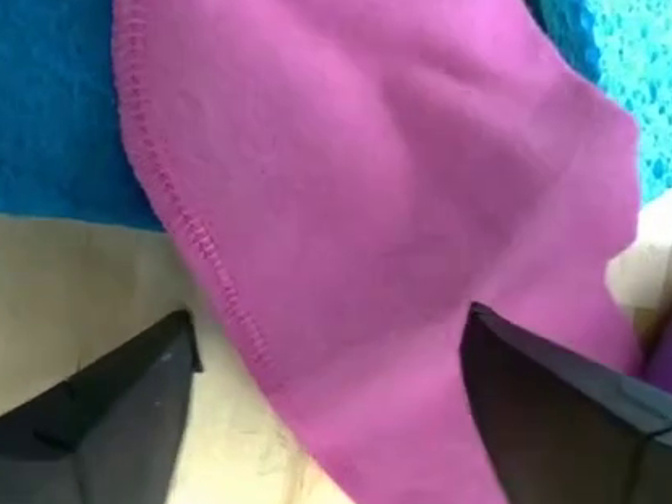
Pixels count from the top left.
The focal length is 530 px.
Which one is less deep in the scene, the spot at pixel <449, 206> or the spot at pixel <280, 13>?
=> spot at pixel <280, 13>
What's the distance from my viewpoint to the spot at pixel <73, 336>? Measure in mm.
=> 94
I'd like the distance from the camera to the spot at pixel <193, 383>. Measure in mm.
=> 108
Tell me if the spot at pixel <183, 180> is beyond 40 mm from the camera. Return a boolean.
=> True
